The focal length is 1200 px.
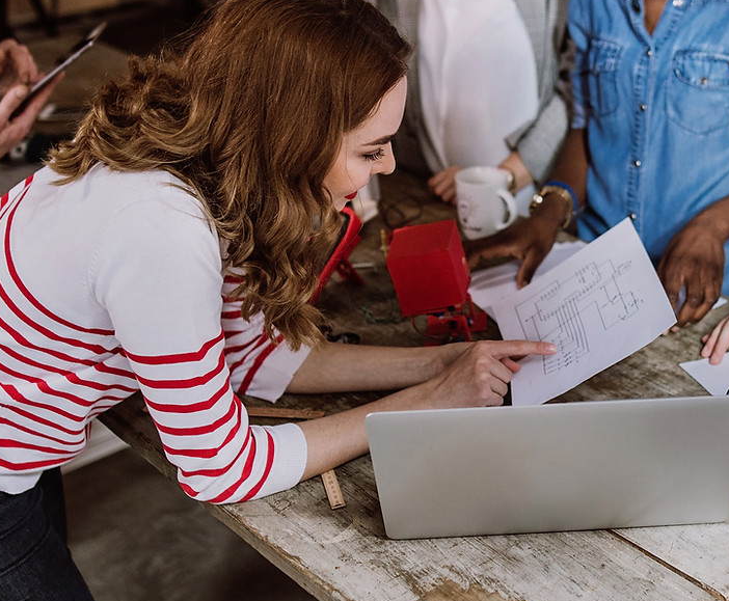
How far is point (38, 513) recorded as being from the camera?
53.7 inches

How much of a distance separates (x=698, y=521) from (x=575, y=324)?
0.92 feet

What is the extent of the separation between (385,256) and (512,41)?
0.54 metres

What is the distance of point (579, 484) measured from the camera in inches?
46.5

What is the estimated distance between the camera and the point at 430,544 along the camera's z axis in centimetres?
125

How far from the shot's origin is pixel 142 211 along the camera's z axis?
44.1 inches

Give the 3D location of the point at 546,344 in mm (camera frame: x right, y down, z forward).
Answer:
(211, 50, 1394)

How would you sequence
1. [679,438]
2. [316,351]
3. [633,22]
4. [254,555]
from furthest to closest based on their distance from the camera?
[254,555] > [633,22] > [316,351] > [679,438]

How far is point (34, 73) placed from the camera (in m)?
2.26

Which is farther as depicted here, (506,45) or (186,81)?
(506,45)

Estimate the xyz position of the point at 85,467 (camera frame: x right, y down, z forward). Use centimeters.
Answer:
(-71, 42, 305)

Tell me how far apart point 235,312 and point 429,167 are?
93 centimetres

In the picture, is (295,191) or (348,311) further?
(348,311)

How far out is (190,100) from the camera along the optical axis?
119cm

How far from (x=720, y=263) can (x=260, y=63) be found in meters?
0.77

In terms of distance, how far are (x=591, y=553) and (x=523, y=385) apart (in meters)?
0.23

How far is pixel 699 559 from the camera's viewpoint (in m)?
1.19

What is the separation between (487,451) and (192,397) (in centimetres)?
29

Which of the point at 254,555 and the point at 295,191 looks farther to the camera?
the point at 254,555

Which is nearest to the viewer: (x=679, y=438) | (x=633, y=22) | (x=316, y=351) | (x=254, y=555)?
(x=679, y=438)

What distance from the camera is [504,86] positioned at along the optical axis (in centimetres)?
214

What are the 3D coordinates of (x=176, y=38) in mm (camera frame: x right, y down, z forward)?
(-210, -291, 1324)

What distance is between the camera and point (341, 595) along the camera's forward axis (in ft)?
3.85
